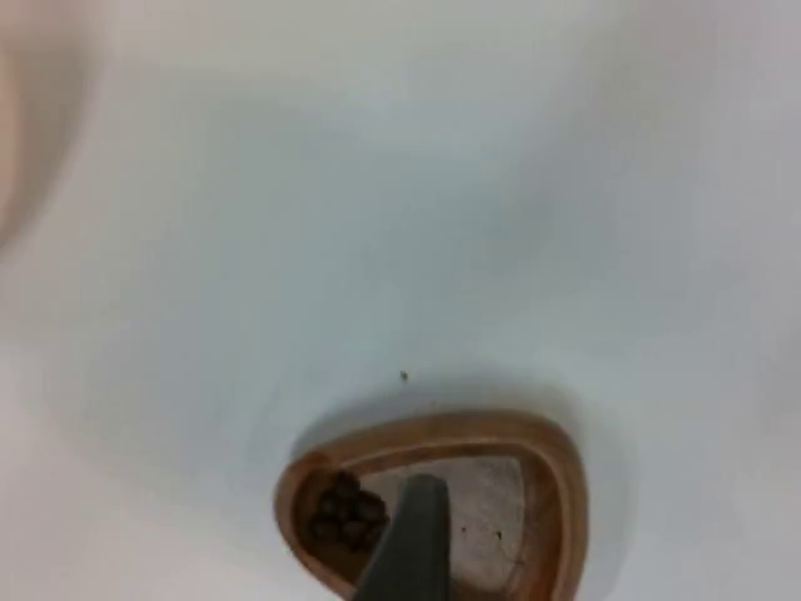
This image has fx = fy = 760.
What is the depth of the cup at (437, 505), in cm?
23.5
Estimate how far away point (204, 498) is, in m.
0.261
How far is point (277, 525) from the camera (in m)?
0.242
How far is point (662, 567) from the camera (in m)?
0.246
